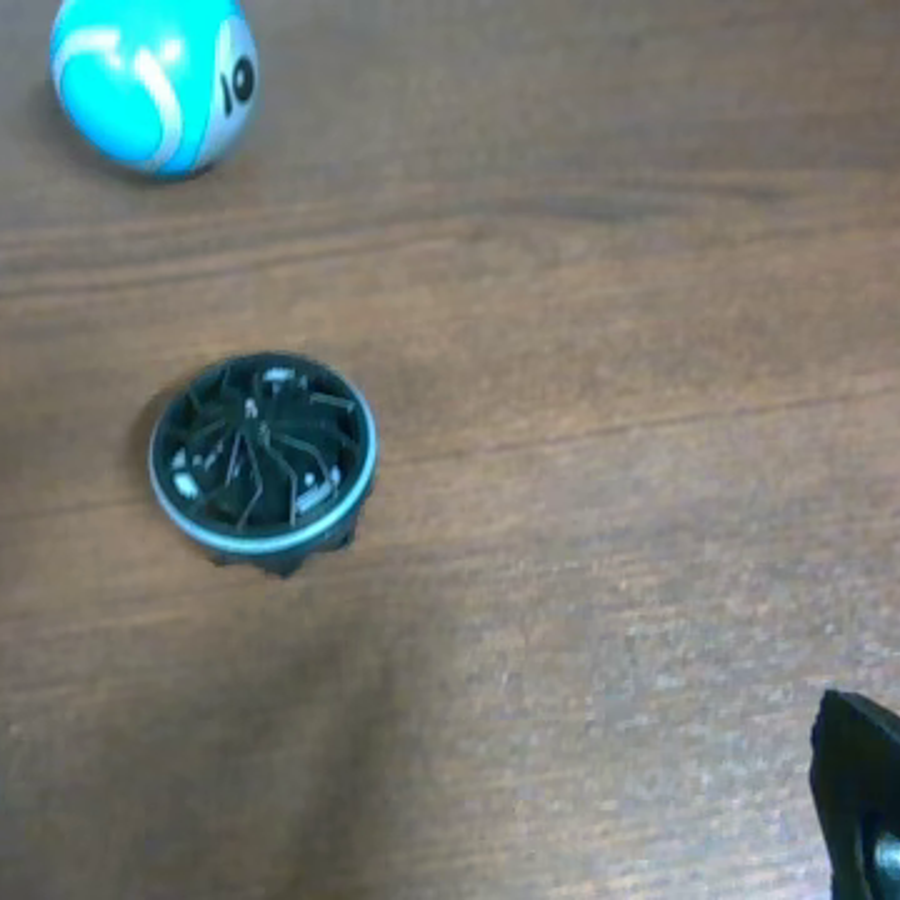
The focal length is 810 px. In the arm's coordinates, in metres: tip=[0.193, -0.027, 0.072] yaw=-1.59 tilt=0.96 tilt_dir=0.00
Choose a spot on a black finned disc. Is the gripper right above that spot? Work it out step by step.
Black finned disc: pixel (266, 428)
Spot straight below the gripper: (386, 822)
Gap right in the picture ≈ -0.029 m
Gap up in the picture ≈ 0.081 m
Picture right, in the arm's axes = (cos(yaw), sin(yaw)) = (cos(-1.59), sin(-1.59)) = (-0.019, -1.000)
Picture up, in the arm's axes = (-sin(yaw), cos(yaw)) = (1.000, -0.019)
Move = gap right · picture right + gap up · picture up = -0.029 · (-0.019, -1.000) + 0.081 · (1.000, -0.019) = (0.082, 0.027) m
New position = tip + move = (0.193, -0.027) + (0.082, 0.027) = (0.275, 0.000) m
Length of the move = √(0.082² + 0.027²) = 0.086 m
Lined up (within 0.02 m)? 0.086 ≥ 0.02, so no
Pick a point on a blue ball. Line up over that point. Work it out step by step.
Blue ball: pixel (153, 58)
Spot straight below the gripper: (386, 822)
Gap right in the picture ≈ -0.064 m
Gap up in the picture ≈ 0.183 m
Picture right, in the arm's axes = (cos(yaw), sin(yaw)) = (cos(-1.59), sin(-1.59)) = (-0.019, -1.000)
Picture up, in the arm's axes = (-sin(yaw), cos(yaw)) = (1.000, -0.019)
Move = gap right · picture right + gap up · picture up = -0.064 · (-0.019, -1.000) + 0.183 · (1.000, -0.019) = (0.184, 0.061) m
New position = tip + move = (0.193, -0.027) + (0.184, 0.061) = (0.377, 0.034) m
Length of the move = √(0.184² + 0.061²) = 0.194 m
Lined up to begin with (within 0.02 m)? 0.194 ≥ 0.02, so no
